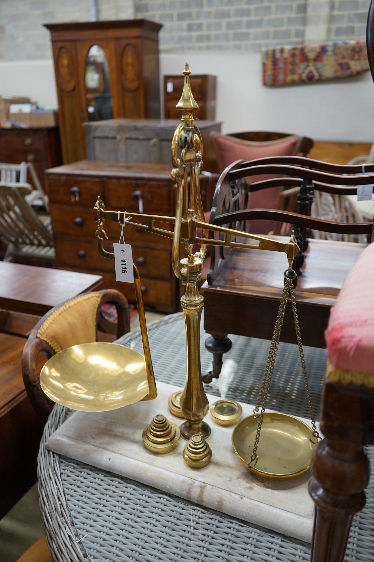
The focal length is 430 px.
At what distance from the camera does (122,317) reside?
4.62ft

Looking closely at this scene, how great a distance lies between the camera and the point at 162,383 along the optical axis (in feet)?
3.52

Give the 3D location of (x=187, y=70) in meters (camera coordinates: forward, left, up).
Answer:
(0.68, 0.00, 0.33)

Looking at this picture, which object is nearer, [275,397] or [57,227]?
[275,397]

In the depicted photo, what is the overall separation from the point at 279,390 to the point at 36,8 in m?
5.49

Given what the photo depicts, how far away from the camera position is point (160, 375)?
1208 mm

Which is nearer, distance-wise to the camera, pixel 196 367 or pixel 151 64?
pixel 196 367

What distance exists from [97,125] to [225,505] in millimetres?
2497

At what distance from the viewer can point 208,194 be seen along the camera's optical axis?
2.58m

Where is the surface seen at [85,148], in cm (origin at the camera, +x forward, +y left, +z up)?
(440, 104, 135)

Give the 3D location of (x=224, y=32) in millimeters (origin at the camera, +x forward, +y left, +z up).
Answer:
(4176, -366, 2413)

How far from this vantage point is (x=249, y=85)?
4.14 meters

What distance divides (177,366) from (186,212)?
2.13 feet

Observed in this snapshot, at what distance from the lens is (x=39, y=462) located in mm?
917

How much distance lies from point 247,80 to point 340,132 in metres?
1.02

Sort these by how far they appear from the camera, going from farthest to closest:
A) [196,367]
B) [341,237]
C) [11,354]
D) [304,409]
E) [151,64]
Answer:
[151,64]
[341,237]
[11,354]
[304,409]
[196,367]

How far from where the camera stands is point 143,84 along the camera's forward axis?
3885 millimetres

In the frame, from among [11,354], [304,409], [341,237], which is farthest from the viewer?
[341,237]

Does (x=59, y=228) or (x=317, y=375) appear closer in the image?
(x=317, y=375)

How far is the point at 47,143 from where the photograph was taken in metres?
4.46

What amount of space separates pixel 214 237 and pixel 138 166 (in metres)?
1.68

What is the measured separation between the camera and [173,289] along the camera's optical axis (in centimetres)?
247

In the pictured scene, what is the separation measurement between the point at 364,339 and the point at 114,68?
13.2 feet
